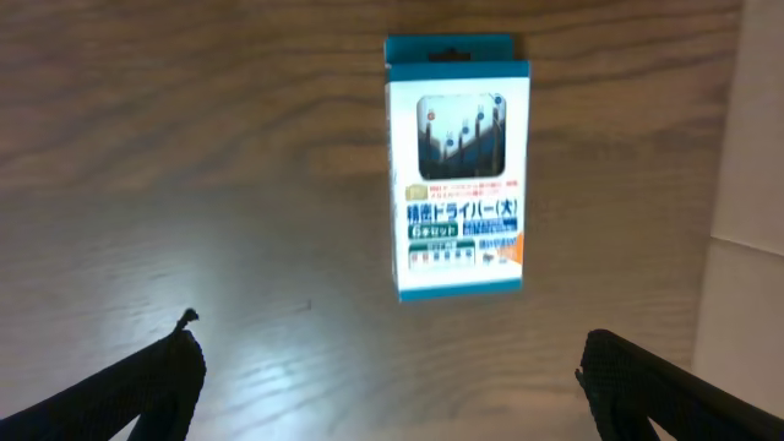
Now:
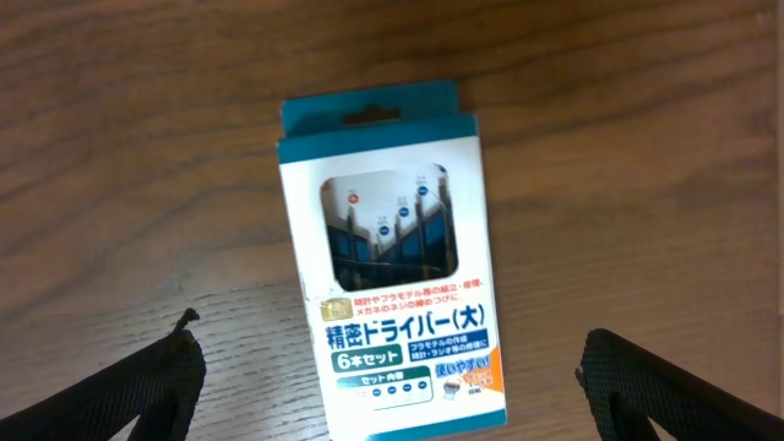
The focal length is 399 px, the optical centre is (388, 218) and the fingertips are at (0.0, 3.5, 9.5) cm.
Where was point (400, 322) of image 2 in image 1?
[460, 205]
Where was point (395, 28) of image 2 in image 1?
out of view
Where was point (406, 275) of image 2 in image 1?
[464, 173]
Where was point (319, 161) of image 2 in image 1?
[416, 82]
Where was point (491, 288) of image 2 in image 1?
[524, 188]
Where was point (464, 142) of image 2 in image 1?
[520, 80]
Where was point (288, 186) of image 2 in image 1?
[393, 99]
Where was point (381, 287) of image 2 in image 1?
[450, 179]
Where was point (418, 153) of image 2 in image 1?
[486, 85]
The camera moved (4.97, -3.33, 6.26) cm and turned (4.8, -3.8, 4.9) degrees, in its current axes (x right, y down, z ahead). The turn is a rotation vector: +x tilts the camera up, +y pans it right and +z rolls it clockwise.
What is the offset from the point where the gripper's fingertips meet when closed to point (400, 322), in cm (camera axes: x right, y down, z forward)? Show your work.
Match in image 1: (460, 205)
Lens distortion: small
With the camera's turn undone = (460, 205) rotated by (-4.8, 3.8, -4.9) degrees = (488, 231)
Disparity in y = 231 − 322 = -91 px
Pixels from centre = 231 − 218 = 13 px
Depth = (focal length × move down − pixels from centre × move ahead) ÷ disparity = (399 × (-3.33) − 13 × 6.26) ÷ (-91) = (-1328.67 − 81.38) ÷ (-91) = -1410.05 ÷ (-91) = 15.5 cm
Right of the camera = (x − centre x) × depth ÷ focal length = (400 − 388) × 15.5 ÷ 399 = 0.5 cm
Down from the camera = (y − centre y) × depth ÷ focal length = (322 − 218) × 15.5 ÷ 399 = 4.0 cm
Offset = (right, down, depth) − fingertips = (0.5, 4.0, 15.5) − (0.0, 3.5, 9.5) = (0.5, 0.5, 6.0) cm
If I closed now, would that point be between the fingertips? no
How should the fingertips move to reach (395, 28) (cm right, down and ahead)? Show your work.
Match in image 1: out of view, so can't triangulate
Estimated depth ≈ 16.3 cm
Right of the camera = (x − centre x) × depth ÷ focal length = (395 − 388) × 16.3 ÷ 399 = 0.3 cm
Down from the camera = (y − centre y) × depth ÷ focal length = (28 − 218) × 16.3 ÷ 399 = -7.8 cm
Offset = (right, down, depth) − fingertips = (0.3, -7.8, 16.3) − (0.0, 3.5, 9.5) = (0.3, -11.3, 6.8) cm
If I closed now, would that point be between the fingertips? no
